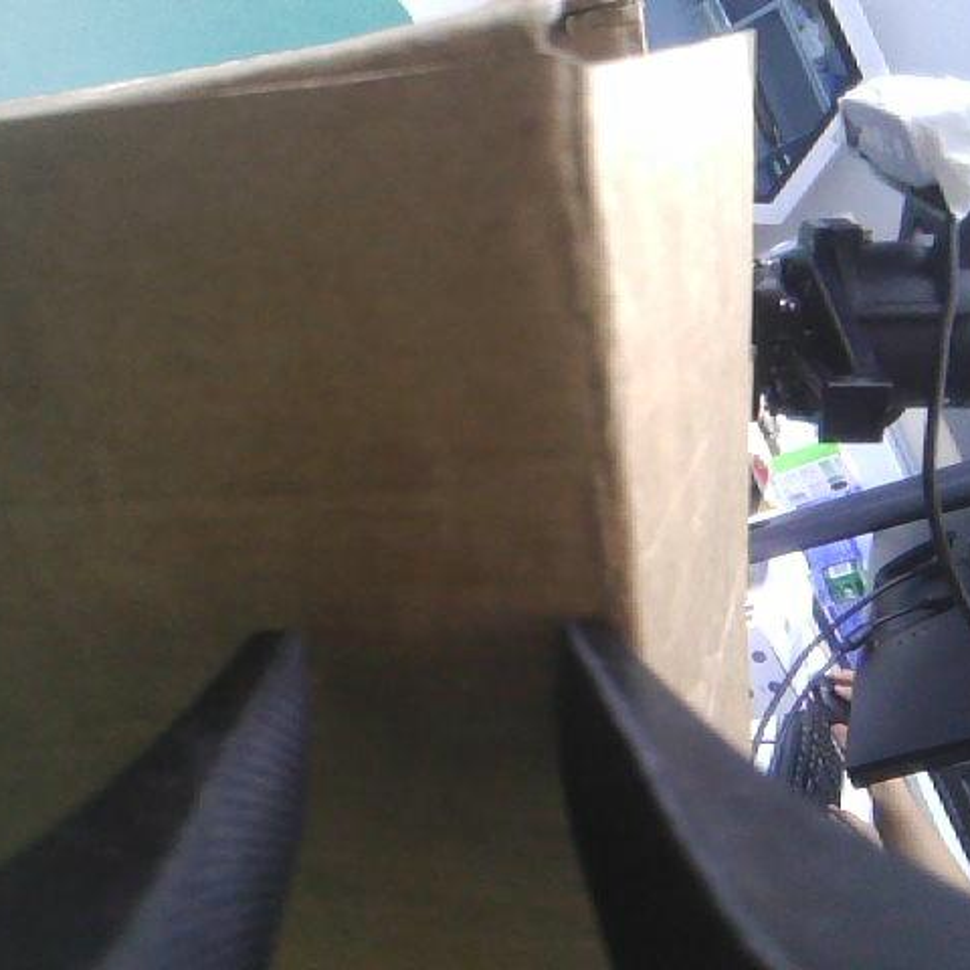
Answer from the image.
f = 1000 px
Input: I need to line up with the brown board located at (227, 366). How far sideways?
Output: The TCP must translate sideways to align with the brown board located at (227, 366), by 0.9 inches to the left.
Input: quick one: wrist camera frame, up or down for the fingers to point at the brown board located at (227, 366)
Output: For the jaws to point directly at the brown board located at (227, 366), the camera frame direction is up.
